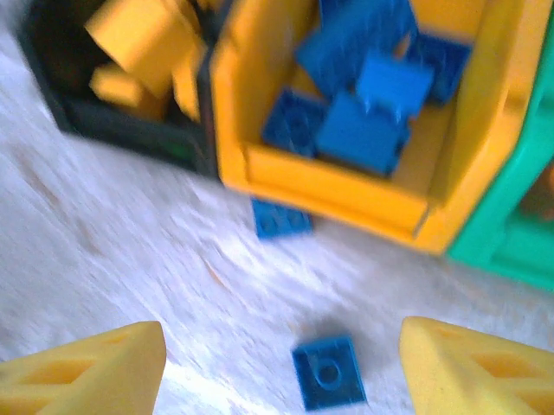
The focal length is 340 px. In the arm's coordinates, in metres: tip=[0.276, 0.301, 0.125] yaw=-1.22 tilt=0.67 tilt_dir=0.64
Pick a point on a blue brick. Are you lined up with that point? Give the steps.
Blue brick: pixel (327, 372)
Spot straight below the gripper: (322, 304)
Error right in the image ~ 0.003 m
Error up in the image ~ -0.032 m
Image right, in the arm's axes = (cos(yaw), sin(yaw)) = (cos(-1.22), sin(-1.22)) = (0.344, -0.939)
Image up, in the arm's axes = (-sin(yaw), cos(yaw)) = (0.939, 0.344)
Move = error right * image right + error up * image up = 0.003 * (0.344, -0.939) + (-0.032) * (0.939, 0.344) = (-0.029, -0.014) m
Goal = tip + move = (0.276, 0.301) + (-0.029, -0.014) = (0.247, 0.287) m
Distance to move = sqrt((-0.029)**2 + (-0.014)**2) = 0.032 m
Lined up (within 0.02 m)? 0.032 >= 0.02, so no
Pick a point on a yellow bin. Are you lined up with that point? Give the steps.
Yellow bin: pixel (329, 195)
Spot straight below the gripper: (322, 304)
Error right in the image ~ 0.010 m
Error up in the image ~ 0.055 m
Image right, in the arm's axes = (cos(yaw), sin(yaw)) = (cos(-1.22), sin(-1.22)) = (0.344, -0.939)
Image up, in the arm's axes = (-sin(yaw), cos(yaw)) = (0.939, 0.344)
Move = error right * image right + error up * image up = 0.010 * (0.344, -0.939) + 0.055 * (0.939, 0.344) = (0.055, 0.010) m
Goal = tip + move = (0.276, 0.301) + (0.055, 0.010) = (0.331, 0.311) m
Distance to move = sqrt(0.055**2 + 0.010**2) = 0.056 m
Lined up (within 0.02 m)? 0.056 >= 0.02, so no
